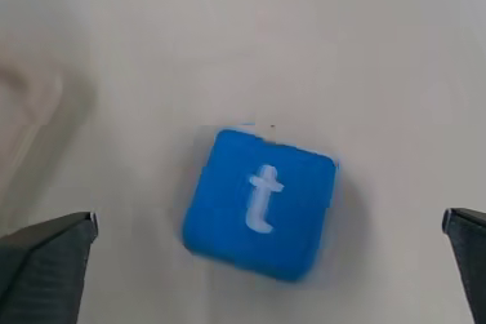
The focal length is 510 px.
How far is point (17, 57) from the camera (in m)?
0.136
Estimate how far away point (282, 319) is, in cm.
12.3
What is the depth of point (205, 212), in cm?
11.8
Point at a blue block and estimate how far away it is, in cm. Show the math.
Pixel: (262, 196)
Opposite edges: (196, 187), (323, 223)
Span in pixels = √((323 − 196)² + (223 − 187)²) = 132 px
Physical span ≈ 3.1 cm
Distance = focal length × physical span / span in pixels = 510 × 3.1 / 132 = 12.0 cm
